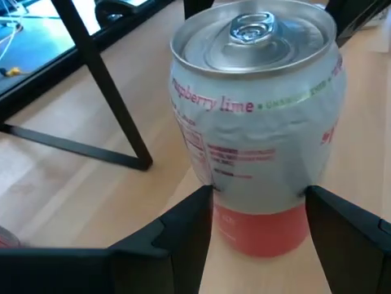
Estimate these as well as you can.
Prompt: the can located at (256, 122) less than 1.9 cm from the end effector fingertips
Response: No.

